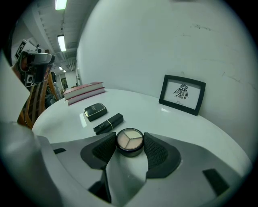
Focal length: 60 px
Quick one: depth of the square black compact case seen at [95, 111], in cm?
17.2 centimeters

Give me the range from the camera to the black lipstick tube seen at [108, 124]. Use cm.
12.8 centimeters

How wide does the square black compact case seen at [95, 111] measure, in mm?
65 millimeters

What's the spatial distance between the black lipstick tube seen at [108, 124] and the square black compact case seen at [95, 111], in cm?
7.3 centimeters

